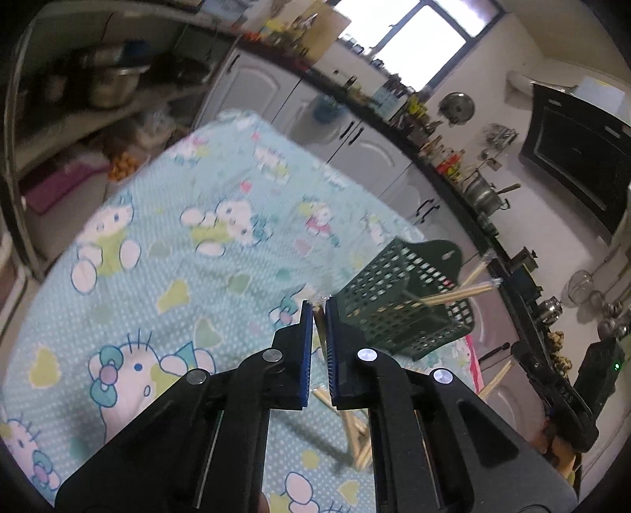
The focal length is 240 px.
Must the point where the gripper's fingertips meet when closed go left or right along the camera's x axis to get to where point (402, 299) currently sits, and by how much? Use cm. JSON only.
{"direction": "right", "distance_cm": 9.0}

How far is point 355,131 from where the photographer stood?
1238 millimetres

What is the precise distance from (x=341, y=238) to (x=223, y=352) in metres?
0.301

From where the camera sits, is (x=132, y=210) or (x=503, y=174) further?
(x=503, y=174)

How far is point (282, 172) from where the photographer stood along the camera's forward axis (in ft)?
1.547

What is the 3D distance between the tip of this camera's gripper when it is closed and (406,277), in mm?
134

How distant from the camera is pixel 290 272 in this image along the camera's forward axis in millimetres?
306

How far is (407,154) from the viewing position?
1.310 metres

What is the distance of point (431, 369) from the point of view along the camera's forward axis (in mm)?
353

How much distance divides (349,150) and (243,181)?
109.8 centimetres

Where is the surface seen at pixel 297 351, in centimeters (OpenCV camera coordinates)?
(-0.6, 3.6, 8.2)

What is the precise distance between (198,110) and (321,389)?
1448 mm

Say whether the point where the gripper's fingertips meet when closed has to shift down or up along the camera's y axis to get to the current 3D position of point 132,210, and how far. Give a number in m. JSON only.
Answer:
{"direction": "up", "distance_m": 0.081}

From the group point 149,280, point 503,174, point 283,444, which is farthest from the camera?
point 503,174

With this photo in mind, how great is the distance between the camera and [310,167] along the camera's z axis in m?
0.574

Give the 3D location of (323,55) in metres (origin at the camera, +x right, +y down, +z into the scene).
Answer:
(0.061, -1.418, 1.342)

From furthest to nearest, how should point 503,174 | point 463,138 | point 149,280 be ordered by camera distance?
point 463,138
point 503,174
point 149,280

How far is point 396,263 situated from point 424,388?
0.196 metres

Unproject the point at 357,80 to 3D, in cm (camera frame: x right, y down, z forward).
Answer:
(31.2, -125.8, 145.2)

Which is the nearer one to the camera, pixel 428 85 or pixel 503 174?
pixel 503 174

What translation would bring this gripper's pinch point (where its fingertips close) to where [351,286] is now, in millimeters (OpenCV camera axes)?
(47, 11, 180)

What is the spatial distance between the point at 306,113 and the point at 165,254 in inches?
48.35

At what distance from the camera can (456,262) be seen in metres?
0.299

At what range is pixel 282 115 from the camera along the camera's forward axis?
3.885 ft

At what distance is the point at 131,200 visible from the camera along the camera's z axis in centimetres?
21.9

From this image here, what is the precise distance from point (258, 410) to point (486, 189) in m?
1.391
